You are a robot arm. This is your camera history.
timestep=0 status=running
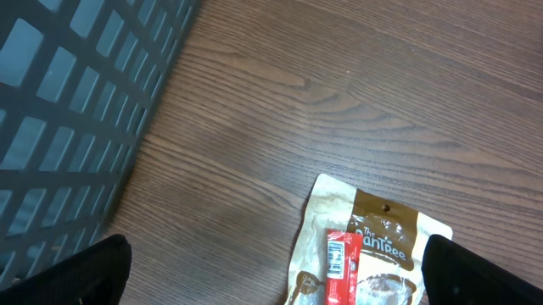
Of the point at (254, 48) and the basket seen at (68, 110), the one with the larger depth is the point at (254, 48).
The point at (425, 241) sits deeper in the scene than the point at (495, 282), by 0.214 metres.
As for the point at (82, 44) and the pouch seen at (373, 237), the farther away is the pouch seen at (373, 237).
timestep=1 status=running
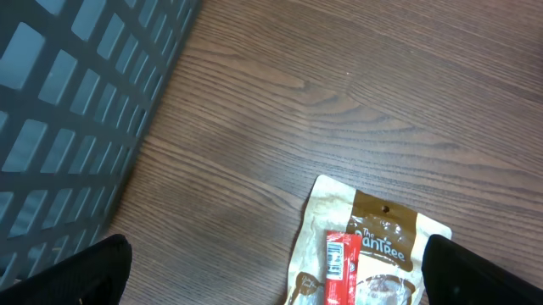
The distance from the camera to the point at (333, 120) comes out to 0.305 metres.
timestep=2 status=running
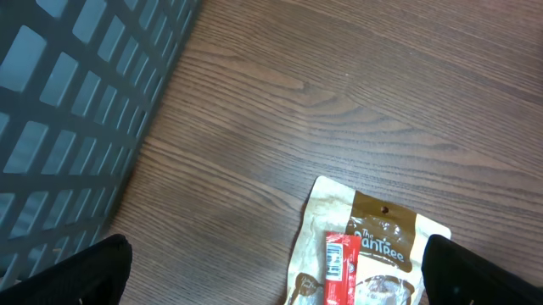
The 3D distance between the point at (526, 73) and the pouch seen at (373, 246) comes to 0.277 metres.
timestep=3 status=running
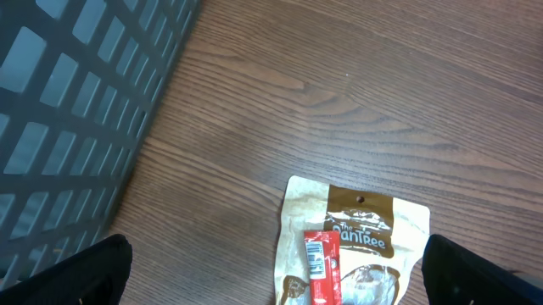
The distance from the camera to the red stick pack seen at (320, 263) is 0.255 metres.
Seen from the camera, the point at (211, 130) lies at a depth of 0.300 metres.
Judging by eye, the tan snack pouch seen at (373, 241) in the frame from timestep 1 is 0.267 metres from the camera.
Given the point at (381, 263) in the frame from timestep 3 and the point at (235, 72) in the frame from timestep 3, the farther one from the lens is the point at (235, 72) in the frame from timestep 3.
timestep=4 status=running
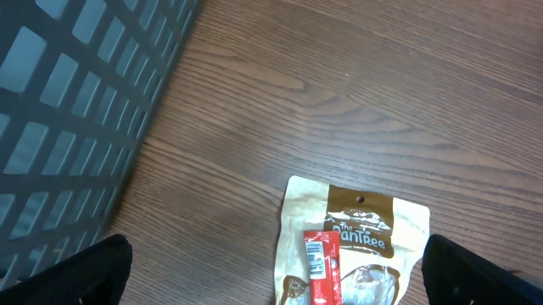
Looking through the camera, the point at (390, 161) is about 0.303 metres away.
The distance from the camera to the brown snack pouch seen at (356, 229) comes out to 0.272 metres.
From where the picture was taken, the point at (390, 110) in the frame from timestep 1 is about 0.309 metres away.
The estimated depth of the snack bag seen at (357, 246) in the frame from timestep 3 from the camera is 0.264 metres.
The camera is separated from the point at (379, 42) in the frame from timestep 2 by 0.320 metres.
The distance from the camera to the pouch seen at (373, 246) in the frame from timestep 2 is 0.266 metres.
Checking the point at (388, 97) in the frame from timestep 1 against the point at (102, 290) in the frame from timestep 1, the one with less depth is the point at (102, 290) in the frame from timestep 1.
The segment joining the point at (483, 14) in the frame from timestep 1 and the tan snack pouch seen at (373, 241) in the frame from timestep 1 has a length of 0.301 metres.
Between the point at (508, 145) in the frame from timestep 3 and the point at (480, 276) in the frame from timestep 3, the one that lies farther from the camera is the point at (508, 145) in the frame from timestep 3.
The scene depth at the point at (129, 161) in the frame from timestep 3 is 0.274 metres.
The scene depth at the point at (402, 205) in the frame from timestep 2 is 0.297 metres.
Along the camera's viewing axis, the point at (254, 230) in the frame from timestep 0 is 0.289 metres out.
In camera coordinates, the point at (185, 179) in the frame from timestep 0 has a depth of 0.293 metres.
